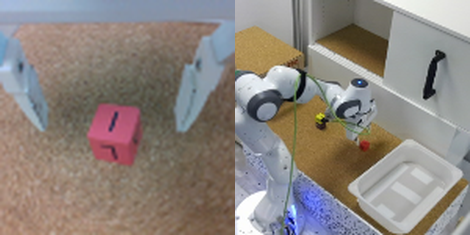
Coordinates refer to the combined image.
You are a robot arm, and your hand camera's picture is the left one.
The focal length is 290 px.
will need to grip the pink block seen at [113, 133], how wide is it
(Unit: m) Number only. 0.037
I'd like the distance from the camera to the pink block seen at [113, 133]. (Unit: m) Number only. 0.226
